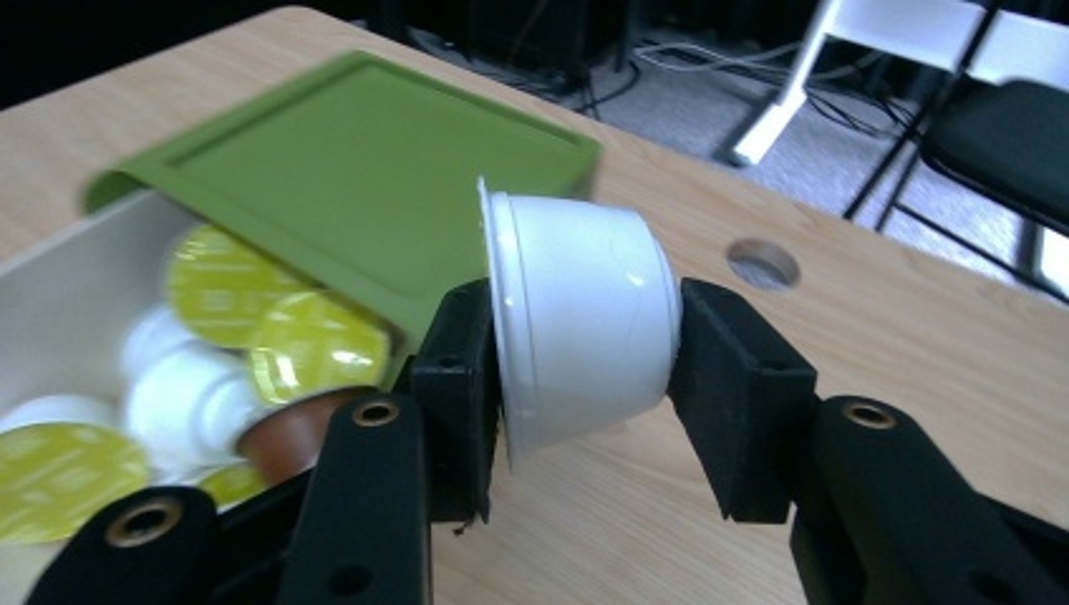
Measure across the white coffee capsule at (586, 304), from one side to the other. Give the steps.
Real size: about 4.1 cm
Edge pixels: (574, 199), (600, 427)
Size in the image = sqrt((600 - 574)^2 + (427 - 199)^2) = 229 px
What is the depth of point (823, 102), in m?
1.667
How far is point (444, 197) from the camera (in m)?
0.202
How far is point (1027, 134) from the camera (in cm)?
83.1
